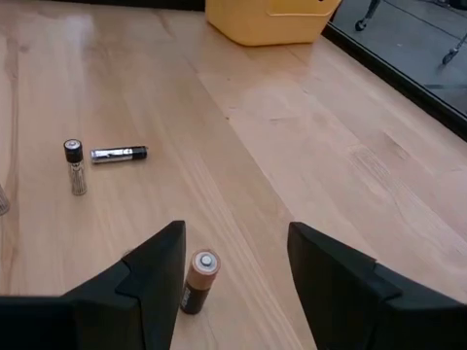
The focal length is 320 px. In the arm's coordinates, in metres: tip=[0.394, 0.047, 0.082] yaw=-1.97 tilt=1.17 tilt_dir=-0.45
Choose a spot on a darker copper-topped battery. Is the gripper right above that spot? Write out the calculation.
Darker copper-topped battery: pixel (199, 282)
Where the gripper would land: (206, 332)
Gap right in the image ≈ -0.008 m
Gap up in the image ≈ 0.009 m
Image right, in the arm's axes = (cos(yaw), sin(yaw)) = (cos(-1.97), sin(-1.97)) = (-0.389, -0.921)
Image up, in the arm's axes = (-sin(yaw), cos(yaw)) = (0.921, -0.389)
Move = gap right × image right + gap up × image up = -0.008 × (-0.389, -0.921) + 0.009 × (0.921, -0.389) = (0.011, 0.004) m
New position = tip + move = (0.394, 0.047) + (0.011, 0.004) = (0.405, 0.051) m
Length of the move = √(0.011² + 0.004²) = 0.012 m
Lined up (within 0.02 m)? 0.012 < 0.02, so yes
